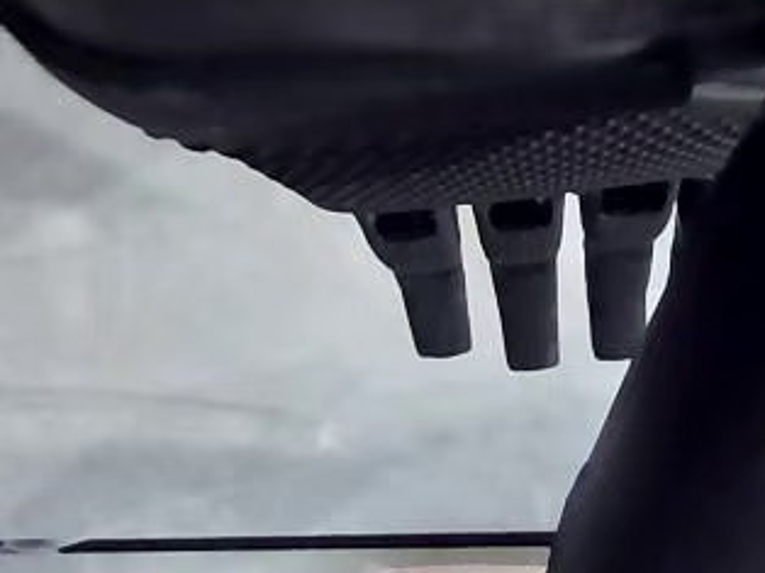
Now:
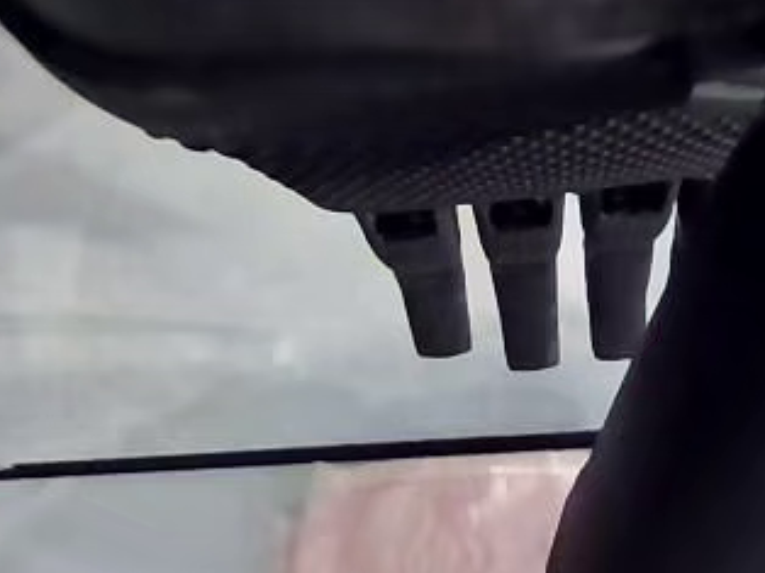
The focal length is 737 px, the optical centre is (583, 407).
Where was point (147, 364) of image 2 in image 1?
[191, 443]
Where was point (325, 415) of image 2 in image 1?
[369, 502]
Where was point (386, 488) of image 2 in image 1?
out of view
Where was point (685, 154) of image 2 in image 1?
on the gripper
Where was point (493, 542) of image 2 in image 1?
out of view
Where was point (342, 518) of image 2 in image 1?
out of view
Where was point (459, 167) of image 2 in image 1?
on the gripper
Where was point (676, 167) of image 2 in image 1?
on the gripper
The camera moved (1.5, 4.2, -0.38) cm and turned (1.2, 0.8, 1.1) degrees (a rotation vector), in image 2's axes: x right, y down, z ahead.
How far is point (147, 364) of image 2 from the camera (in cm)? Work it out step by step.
Match in image 1: (191, 443)
Lens distortion: small
Without the rotation = (191, 443) rotated by (-1.2, -0.8, -1.1) degrees = (178, 467)
Disparity in y = 467 - 364 = 103 px
Pixels from centre = 467 - 407 = 60 px
Depth = (focal length * move down - pixels from centre * move ahead) / disparity = (737 * 4.2 - 60 * (-0.38)) / 103 = (3095.4 - (-22.8)) / 103 = 3118.2 / 103 = 30.3 cm
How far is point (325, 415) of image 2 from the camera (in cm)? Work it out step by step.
Match in image 1: (369, 502)
Lens distortion: small
Without the rotation = (369, 502) rotated by (-1.2, -0.8, -1.1) degrees = (359, 522)
Disparity in y = 522 - 415 = 107 px
Pixels from centre = 522 - 407 = 115 px
Depth = (focal length * move down - pixels from centre * move ahead) / disparity = (737 * 4.2 - 115 * (-0.38)) / 107 = (3095.4 - (-43.7)) / 107 = 3139.1 / 107 = 29.3 cm
